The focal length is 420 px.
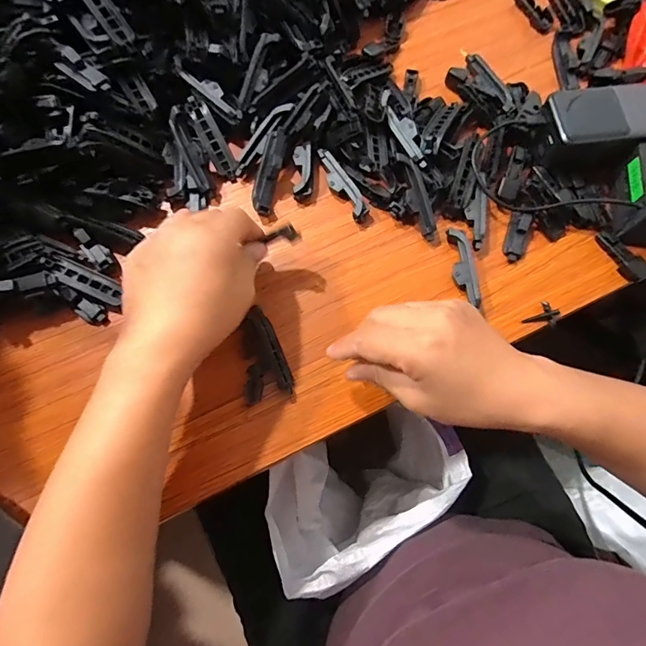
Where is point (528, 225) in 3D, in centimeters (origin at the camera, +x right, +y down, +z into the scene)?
(17.0, -8.0, 34.0)

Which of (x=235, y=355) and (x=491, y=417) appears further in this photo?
(x=235, y=355)

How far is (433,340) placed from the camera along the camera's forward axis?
0.745ft

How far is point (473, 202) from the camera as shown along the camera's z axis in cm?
35.4

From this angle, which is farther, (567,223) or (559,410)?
(567,223)

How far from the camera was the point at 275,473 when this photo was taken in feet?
1.346

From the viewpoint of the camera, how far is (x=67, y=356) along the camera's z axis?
336 millimetres

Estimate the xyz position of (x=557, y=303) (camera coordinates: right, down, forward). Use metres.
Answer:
(0.195, -0.016, 0.342)

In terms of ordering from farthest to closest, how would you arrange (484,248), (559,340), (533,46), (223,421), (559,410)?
1. (559,340)
2. (533,46)
3. (484,248)
4. (223,421)
5. (559,410)

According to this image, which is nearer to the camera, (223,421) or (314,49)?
(223,421)

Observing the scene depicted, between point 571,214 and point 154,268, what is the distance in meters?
0.334

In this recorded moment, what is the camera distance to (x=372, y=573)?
1.260 ft

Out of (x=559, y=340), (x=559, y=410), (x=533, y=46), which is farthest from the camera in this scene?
(x=559, y=340)

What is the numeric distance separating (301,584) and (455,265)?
31.8 cm

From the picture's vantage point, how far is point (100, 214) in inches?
13.89

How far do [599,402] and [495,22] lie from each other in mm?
408

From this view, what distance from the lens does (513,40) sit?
1.391ft

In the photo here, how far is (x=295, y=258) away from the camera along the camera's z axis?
13.93 inches

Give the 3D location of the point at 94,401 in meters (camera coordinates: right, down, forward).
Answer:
(-0.125, 0.044, 0.236)

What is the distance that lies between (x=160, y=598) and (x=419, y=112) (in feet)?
2.932

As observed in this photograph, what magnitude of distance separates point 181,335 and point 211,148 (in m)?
0.208

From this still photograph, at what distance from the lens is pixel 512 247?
34.7 centimetres

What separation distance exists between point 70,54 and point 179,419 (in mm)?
278
